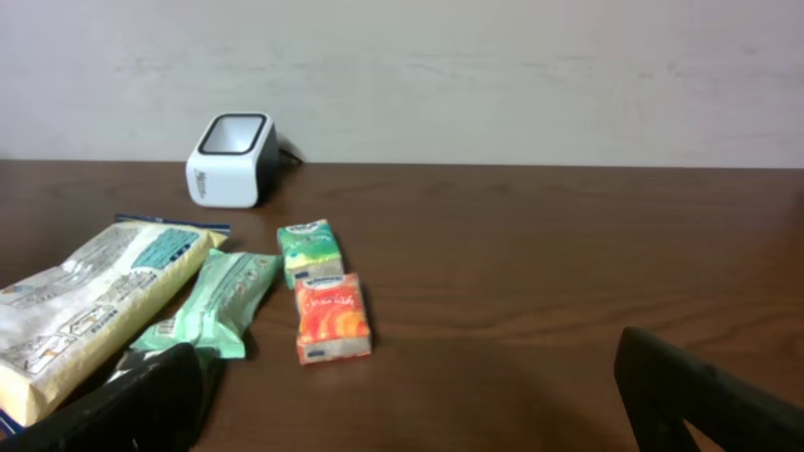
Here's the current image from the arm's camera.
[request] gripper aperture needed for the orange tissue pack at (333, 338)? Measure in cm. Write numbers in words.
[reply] five centimetres
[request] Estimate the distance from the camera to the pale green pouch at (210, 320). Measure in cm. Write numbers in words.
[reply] twenty-nine centimetres
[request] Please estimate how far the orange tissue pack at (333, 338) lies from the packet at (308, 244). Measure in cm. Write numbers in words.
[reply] twelve centimetres
